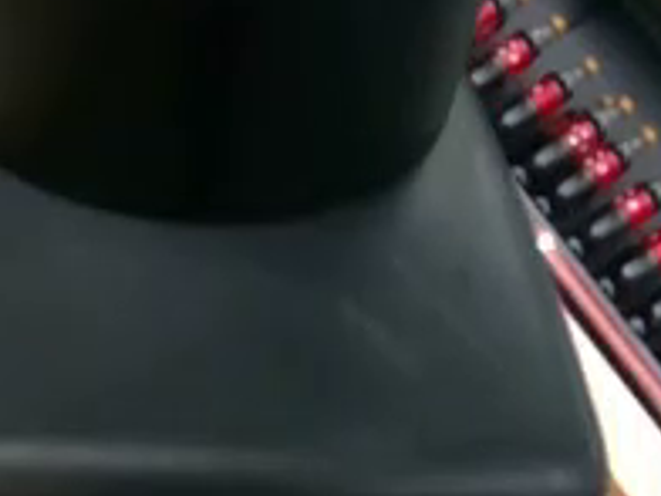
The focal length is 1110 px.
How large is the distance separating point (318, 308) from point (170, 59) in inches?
0.64

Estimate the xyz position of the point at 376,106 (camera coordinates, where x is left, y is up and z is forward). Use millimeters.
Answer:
(-2, 8, 66)

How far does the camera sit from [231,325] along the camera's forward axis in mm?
61

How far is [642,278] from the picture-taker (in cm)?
205.1

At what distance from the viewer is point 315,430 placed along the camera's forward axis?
0.189 ft

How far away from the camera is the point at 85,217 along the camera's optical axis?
0.06 m

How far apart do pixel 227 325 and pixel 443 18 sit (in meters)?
0.02

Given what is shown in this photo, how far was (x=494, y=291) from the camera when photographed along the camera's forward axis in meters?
0.07

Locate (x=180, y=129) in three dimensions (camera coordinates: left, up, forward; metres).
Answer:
(0.009, 0.007, 0.062)

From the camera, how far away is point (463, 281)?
67 mm

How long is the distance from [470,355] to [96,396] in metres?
0.02

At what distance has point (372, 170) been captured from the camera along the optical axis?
2.74 inches

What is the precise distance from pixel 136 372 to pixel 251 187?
0.046 ft

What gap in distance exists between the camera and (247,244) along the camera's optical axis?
66 millimetres

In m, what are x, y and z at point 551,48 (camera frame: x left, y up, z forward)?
(-0.382, 0.363, 2.156)

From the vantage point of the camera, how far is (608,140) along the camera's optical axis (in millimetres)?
2110
